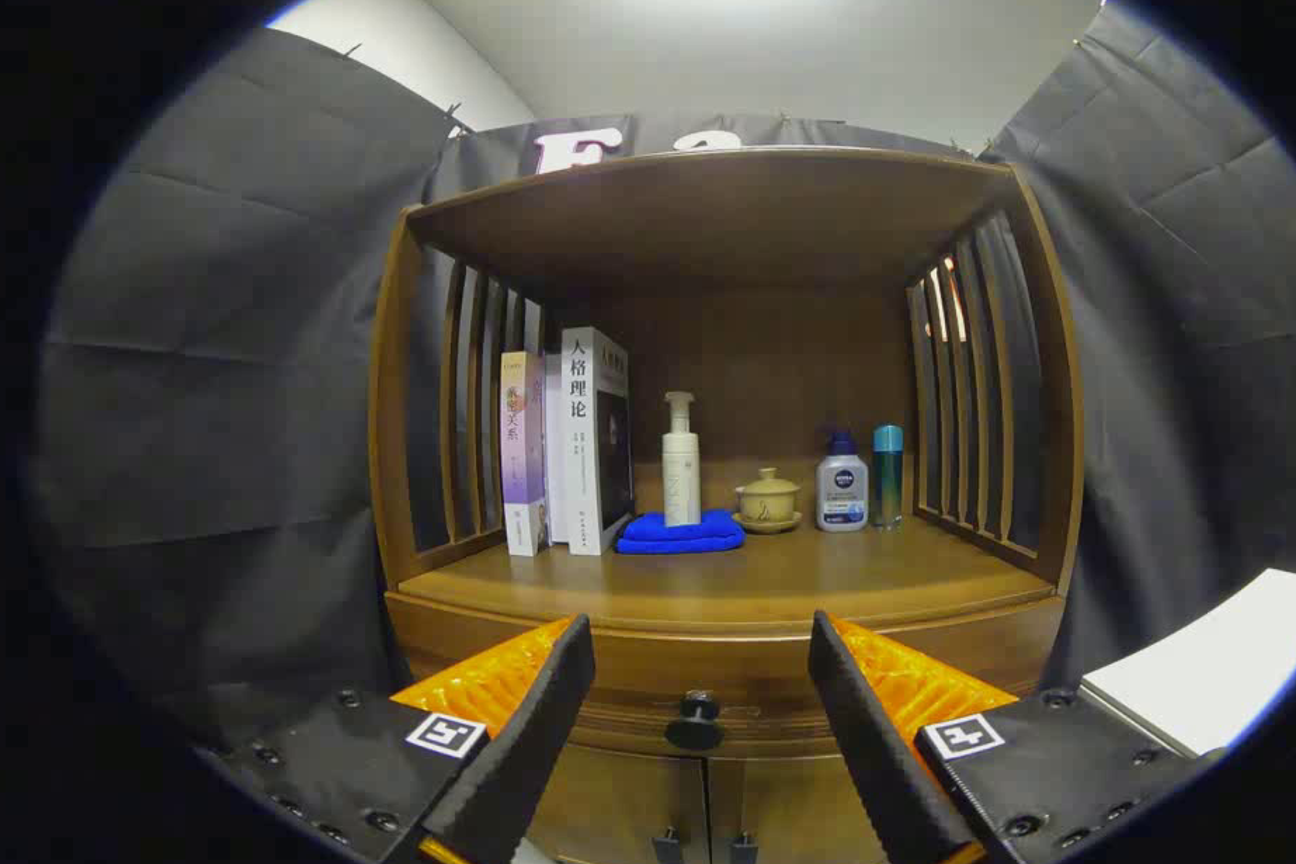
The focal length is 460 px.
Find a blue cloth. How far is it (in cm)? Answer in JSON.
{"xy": [649, 538], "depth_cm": 46.1}
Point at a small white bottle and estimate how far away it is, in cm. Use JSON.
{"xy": [843, 475], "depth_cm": 52.4}
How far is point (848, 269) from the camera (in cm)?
54.0
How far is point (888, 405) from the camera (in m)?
0.612
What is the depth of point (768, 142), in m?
1.182
